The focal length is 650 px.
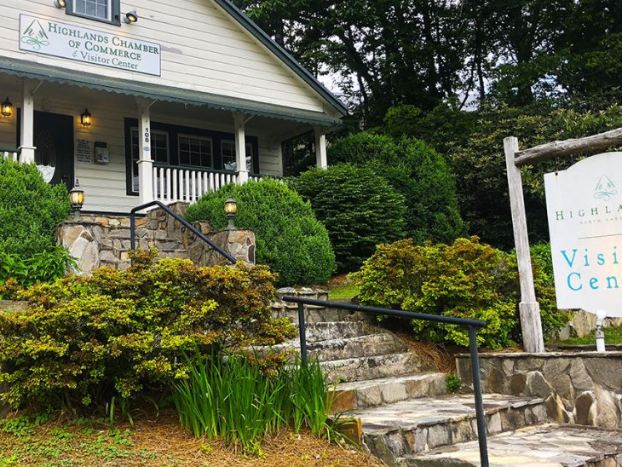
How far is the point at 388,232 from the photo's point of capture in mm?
12209

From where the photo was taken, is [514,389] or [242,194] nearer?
[514,389]

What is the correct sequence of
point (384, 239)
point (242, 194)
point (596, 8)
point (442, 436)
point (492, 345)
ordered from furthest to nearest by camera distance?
point (596, 8) → point (384, 239) → point (242, 194) → point (492, 345) → point (442, 436)

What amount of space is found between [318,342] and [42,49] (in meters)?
8.24

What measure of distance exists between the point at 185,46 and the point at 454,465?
11.1 m

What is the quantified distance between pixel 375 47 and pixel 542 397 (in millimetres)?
18848

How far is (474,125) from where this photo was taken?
16615 millimetres

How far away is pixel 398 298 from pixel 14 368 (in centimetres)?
375

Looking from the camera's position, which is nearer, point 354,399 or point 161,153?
point 354,399

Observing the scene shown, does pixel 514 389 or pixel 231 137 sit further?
pixel 231 137

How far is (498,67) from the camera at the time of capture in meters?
20.8

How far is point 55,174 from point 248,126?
4634 millimetres

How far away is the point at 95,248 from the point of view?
27.0ft

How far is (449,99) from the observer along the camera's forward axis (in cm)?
2121

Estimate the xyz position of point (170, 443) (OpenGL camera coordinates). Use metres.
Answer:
(-0.91, -1.36, -4.20)

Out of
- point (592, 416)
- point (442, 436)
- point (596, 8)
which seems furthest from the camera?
point (596, 8)

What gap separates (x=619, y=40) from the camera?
639 inches

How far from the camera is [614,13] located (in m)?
18.4

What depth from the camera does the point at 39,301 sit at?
4.62 meters

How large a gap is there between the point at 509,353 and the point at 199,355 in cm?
307

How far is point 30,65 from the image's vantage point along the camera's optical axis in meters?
10.7

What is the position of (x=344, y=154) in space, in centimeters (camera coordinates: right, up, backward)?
(77, 183, -1505)

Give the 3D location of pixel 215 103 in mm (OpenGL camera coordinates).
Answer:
(-1854, 2512, -12367)
